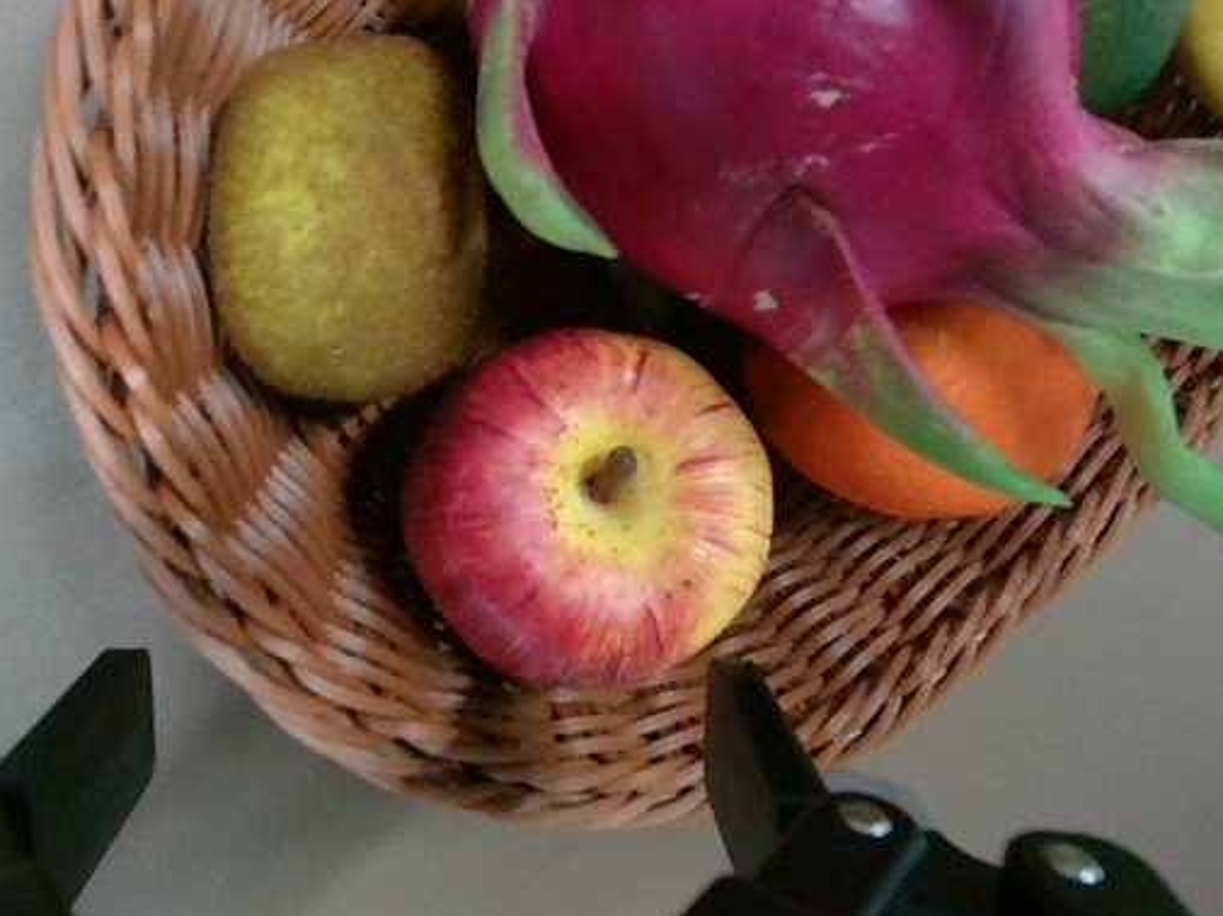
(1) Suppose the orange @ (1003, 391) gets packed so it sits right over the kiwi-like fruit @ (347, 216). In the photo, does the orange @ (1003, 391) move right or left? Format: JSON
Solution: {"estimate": "left"}
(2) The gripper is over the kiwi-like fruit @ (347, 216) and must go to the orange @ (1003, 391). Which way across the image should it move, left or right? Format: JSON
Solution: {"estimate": "right"}
